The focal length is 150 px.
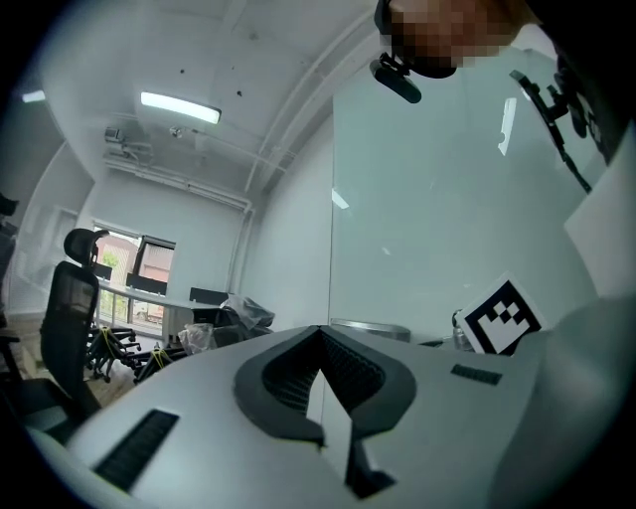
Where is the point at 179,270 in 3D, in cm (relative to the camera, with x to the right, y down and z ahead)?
(-257.2, 30.4, 220.5)

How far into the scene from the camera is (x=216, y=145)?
2261mm

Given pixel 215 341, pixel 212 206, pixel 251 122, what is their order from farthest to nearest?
1. pixel 212 206
2. pixel 251 122
3. pixel 215 341

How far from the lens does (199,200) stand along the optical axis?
8.395ft

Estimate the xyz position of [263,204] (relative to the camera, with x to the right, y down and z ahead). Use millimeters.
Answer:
(-1302, -1209, 3401)

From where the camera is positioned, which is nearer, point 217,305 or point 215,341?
point 215,341

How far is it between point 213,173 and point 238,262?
6.699ft

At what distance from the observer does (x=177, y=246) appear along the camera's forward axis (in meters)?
2.242

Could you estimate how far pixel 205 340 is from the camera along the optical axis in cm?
94.6

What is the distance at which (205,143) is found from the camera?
7.017ft

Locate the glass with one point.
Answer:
(437,219)

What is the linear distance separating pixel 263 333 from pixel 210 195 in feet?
9.395

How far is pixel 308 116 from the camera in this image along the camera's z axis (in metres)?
1.699

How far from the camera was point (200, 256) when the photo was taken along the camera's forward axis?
97.67 inches

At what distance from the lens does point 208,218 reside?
2655 mm

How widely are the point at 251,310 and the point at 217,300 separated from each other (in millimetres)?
1888

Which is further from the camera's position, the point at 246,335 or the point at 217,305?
the point at 217,305

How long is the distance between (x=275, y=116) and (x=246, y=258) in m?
2.694
